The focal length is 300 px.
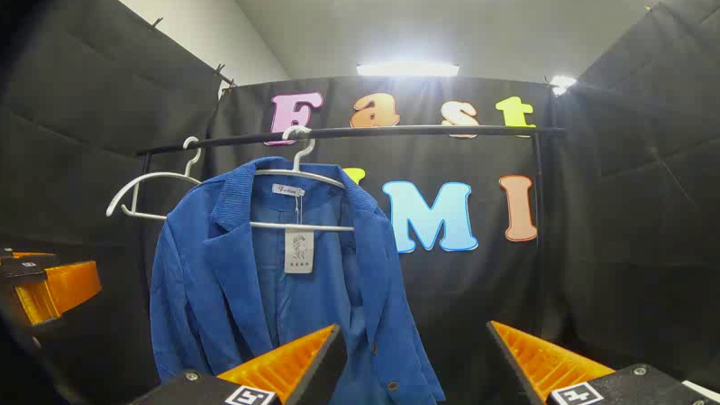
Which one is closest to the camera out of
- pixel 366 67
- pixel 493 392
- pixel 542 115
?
pixel 493 392

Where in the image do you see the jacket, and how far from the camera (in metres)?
(269,289), 0.445 metres

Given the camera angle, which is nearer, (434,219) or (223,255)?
(223,255)

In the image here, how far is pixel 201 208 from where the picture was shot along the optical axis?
0.379 meters

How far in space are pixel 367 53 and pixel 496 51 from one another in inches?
54.98

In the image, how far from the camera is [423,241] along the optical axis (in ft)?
3.355

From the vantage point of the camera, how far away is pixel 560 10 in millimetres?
1506

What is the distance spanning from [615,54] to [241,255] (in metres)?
1.317

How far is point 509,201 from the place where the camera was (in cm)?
100.8

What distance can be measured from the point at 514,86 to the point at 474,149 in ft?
1.778

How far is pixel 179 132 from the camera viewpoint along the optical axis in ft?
3.711

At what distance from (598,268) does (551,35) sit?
8.495 ft

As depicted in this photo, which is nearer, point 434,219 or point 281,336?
point 281,336

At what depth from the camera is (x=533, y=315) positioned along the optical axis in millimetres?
903

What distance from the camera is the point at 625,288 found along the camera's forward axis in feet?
1.874

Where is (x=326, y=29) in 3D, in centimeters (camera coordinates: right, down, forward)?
(-42.6, -193.2, 241.0)

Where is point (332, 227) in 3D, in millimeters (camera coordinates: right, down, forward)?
(-49, 49, 496)

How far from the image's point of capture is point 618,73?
2.054ft
